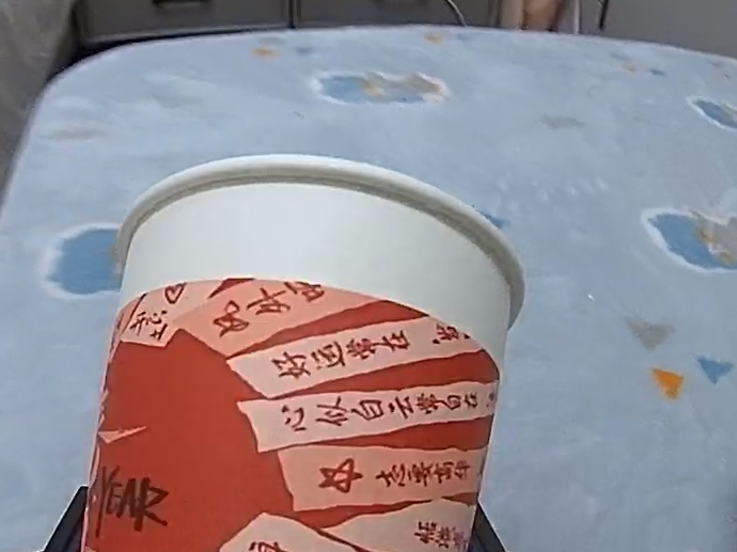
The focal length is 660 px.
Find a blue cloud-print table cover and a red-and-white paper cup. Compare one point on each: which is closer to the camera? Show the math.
Blue cloud-print table cover: pixel (717, 493), depth ~ 19.3 cm
Red-and-white paper cup: pixel (313, 320), depth ~ 7.9 cm
Comparison: 7.9 < 19.3
Closer to the camera: red-and-white paper cup
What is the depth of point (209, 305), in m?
0.08
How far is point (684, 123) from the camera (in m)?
0.39
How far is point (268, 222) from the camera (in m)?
0.08
